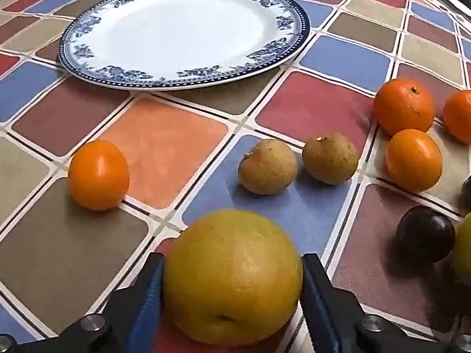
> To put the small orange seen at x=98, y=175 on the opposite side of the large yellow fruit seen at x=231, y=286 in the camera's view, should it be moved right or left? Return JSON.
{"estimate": "right"}
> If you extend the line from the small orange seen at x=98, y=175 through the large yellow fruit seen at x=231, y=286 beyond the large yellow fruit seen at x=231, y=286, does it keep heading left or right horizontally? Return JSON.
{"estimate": "right"}
